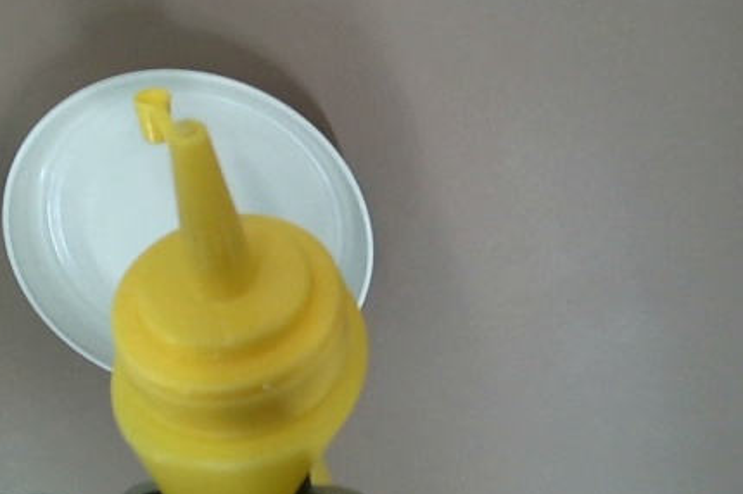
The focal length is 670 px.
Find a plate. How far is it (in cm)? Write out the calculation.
Position in the image: (87, 189)
Opposite edges: (8, 250), (342, 162)
Apparent size = √((342 − 8)² + (250 − 162)²) = 345 px
True size ≈ 18.8 cm
Distance = focal length × true size ÷ apparent size = 670 × 18.8 ÷ 345 = 36.5 cm
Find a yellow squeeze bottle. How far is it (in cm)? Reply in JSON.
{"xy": [237, 318], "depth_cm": 11.0}
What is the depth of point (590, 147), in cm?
35.8
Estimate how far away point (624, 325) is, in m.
0.42
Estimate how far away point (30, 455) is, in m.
0.48
